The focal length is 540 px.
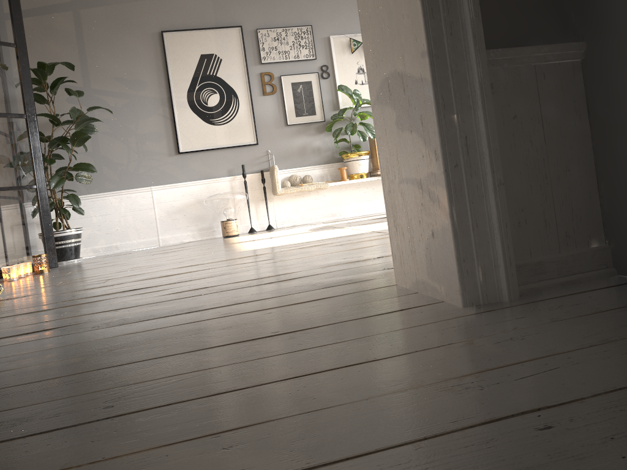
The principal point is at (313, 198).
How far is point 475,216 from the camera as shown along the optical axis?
1.26m

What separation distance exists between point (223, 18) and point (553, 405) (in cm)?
545

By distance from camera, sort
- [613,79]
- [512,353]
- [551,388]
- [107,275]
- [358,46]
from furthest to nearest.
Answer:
[358,46] → [107,275] → [613,79] → [512,353] → [551,388]

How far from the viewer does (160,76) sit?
213 inches

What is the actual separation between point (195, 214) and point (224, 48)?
5.63 ft

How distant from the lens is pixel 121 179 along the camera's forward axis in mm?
5311

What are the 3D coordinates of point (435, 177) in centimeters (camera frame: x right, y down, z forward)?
(29, -5, 130)

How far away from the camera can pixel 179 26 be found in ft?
17.9

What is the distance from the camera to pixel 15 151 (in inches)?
162

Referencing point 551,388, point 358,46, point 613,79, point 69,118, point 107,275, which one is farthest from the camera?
point 358,46

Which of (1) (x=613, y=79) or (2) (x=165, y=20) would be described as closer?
(1) (x=613, y=79)

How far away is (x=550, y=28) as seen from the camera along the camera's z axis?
1373 mm

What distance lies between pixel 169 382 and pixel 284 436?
0.38 m

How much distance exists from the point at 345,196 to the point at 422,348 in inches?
190

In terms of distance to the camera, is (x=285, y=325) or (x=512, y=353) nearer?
(x=512, y=353)

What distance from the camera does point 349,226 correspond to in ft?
14.6

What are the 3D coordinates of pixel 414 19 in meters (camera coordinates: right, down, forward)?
(0.24, -0.42, 1.29)

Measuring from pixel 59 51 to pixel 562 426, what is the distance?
18.3 feet

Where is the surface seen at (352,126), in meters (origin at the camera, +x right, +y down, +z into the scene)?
(0.39, -0.72, 5.43)

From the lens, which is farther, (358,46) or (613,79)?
(358,46)

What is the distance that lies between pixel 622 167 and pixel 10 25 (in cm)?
441

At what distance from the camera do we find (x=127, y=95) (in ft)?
17.5

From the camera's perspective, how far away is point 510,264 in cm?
125
